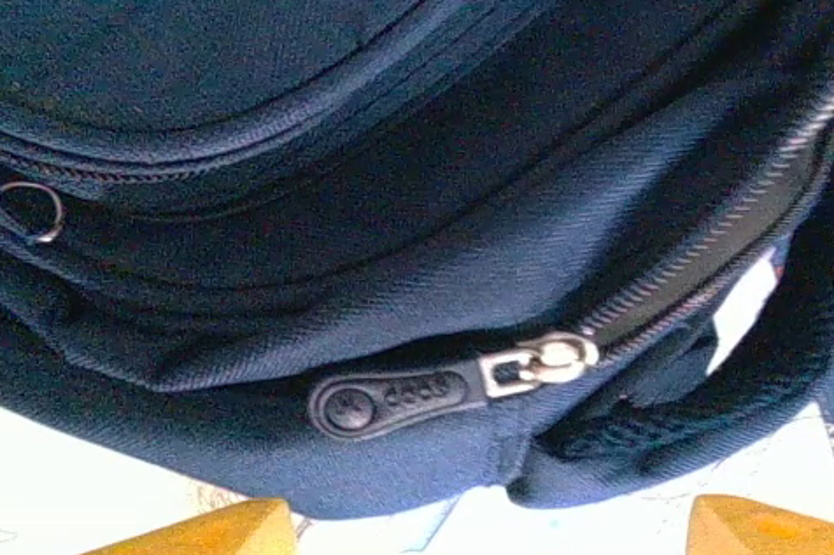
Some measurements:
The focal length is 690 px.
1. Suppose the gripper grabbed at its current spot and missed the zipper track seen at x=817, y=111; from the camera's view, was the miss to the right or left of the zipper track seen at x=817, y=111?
left
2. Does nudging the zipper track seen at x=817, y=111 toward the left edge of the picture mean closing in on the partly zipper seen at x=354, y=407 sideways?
yes
